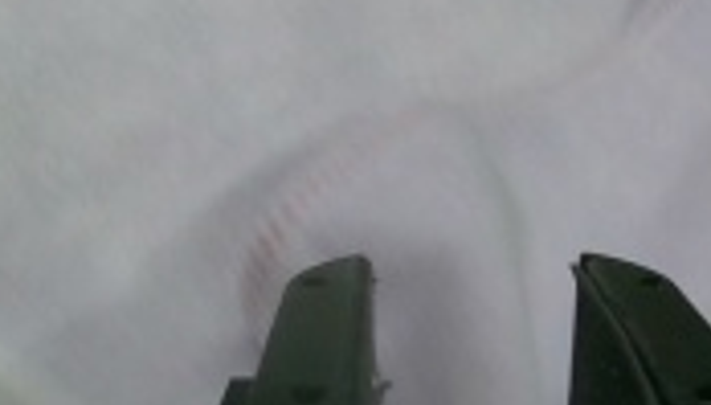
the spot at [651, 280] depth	99 millimetres
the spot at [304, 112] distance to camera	209 millimetres
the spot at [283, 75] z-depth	214 millimetres
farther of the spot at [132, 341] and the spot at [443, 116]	the spot at [443, 116]
